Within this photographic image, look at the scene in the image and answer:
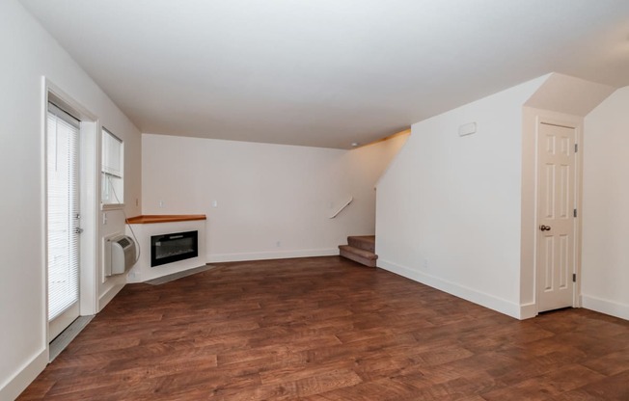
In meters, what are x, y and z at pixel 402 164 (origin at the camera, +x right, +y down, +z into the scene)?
(1.46, -0.60, 4.89)

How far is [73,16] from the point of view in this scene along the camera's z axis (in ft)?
6.47

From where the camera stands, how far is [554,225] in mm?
3334

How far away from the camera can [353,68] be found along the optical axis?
2695mm

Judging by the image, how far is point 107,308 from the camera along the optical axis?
330 cm

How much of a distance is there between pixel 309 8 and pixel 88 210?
2.91 meters

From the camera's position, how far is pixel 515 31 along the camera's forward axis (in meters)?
2.07

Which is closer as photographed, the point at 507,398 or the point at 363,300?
the point at 507,398

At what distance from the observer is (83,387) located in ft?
6.29

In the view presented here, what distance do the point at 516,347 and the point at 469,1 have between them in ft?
8.75

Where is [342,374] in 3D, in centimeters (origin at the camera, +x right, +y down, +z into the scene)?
(20, 123, 209)

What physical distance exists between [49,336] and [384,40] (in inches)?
142

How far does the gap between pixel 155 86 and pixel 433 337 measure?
3741mm

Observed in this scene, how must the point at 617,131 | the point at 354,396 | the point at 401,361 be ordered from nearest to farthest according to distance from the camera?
1. the point at 354,396
2. the point at 401,361
3. the point at 617,131

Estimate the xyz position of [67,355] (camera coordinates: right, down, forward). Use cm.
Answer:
(-194, 121, 231)

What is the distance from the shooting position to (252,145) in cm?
612

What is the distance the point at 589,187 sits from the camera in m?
3.41

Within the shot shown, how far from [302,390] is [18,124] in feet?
8.06

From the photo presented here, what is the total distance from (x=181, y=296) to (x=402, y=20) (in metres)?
3.80

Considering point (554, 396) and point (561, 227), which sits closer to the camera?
point (554, 396)

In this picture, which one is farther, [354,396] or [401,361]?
[401,361]

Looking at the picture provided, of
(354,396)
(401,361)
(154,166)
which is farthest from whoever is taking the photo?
(154,166)

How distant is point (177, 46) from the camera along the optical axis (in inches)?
91.3
